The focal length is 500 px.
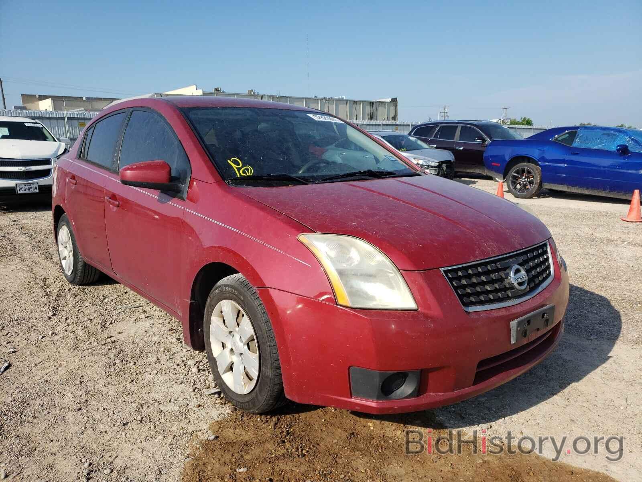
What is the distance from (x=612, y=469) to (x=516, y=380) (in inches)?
31.4

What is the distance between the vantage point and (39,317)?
4035mm

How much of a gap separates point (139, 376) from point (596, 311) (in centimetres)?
349

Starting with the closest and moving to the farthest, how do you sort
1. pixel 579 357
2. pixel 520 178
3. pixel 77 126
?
pixel 579 357 → pixel 520 178 → pixel 77 126

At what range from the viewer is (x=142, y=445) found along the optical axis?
2.41m

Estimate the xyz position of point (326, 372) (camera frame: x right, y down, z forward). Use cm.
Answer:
(3, 58, 220)

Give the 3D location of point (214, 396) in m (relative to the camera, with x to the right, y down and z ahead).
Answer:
(-0.60, 0.88, 2.84)

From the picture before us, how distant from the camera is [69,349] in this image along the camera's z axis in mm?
3457

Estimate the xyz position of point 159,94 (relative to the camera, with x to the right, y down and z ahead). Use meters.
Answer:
(-2.24, -2.03, 6.96)

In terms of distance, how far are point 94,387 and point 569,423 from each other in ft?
8.61

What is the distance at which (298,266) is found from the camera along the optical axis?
221 cm

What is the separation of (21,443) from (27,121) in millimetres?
9828

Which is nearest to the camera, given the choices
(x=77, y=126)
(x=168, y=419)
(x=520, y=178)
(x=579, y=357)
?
(x=168, y=419)

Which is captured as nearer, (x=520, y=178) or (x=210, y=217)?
(x=210, y=217)

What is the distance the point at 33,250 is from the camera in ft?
20.4

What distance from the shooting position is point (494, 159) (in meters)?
11.6

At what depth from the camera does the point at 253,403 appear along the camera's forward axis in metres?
2.51

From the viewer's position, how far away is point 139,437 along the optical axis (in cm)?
247

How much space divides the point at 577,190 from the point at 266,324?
9524 mm

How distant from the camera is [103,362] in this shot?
128 inches

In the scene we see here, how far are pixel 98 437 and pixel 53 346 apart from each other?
131 cm

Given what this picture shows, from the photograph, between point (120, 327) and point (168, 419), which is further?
point (120, 327)

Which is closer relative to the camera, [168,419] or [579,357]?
[168,419]
